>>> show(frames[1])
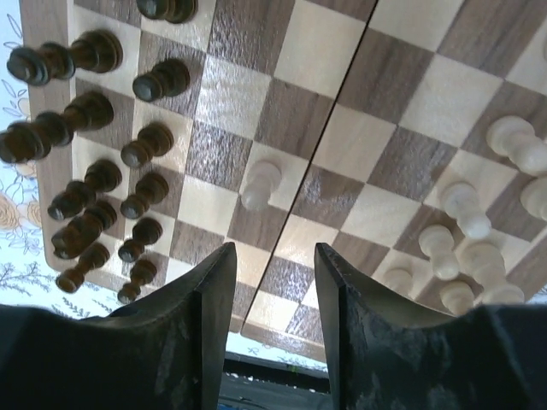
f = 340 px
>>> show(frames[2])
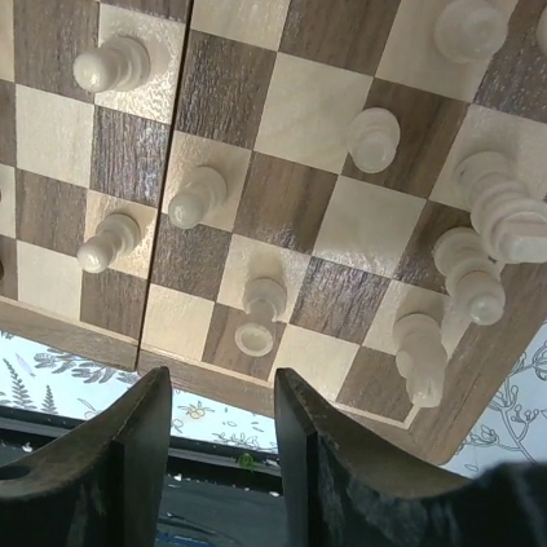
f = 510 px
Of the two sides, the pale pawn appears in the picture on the left.
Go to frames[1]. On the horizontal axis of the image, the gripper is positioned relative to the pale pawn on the left.
